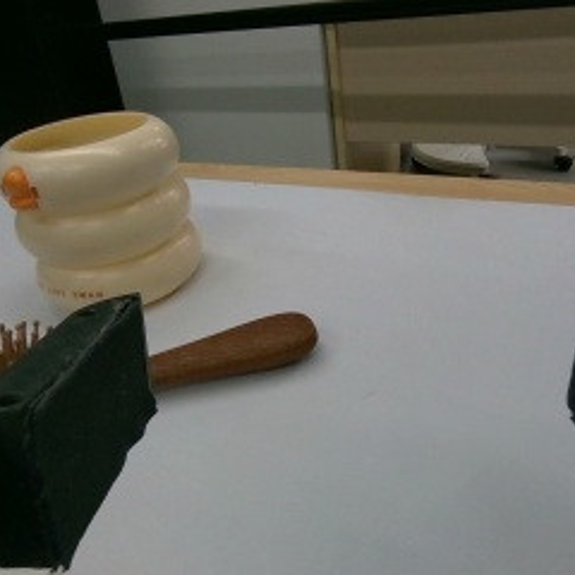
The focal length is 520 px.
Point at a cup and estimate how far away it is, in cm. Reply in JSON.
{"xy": [104, 209], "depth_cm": 27.9}
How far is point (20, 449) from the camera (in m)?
0.063
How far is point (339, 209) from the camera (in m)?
0.412
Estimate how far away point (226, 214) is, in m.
0.425
